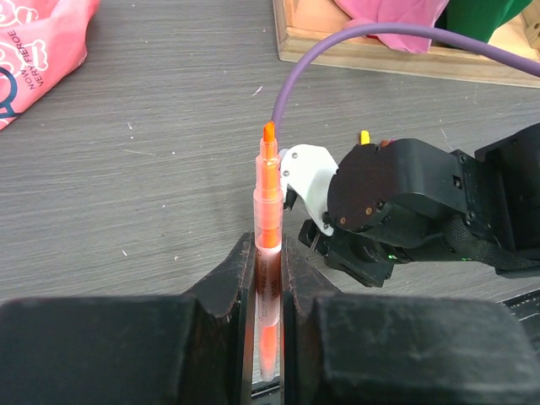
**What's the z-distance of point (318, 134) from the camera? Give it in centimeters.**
roughly 48.3 centimeters

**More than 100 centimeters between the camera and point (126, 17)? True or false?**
false

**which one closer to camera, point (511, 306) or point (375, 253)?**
point (375, 253)

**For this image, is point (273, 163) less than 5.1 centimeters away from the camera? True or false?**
false

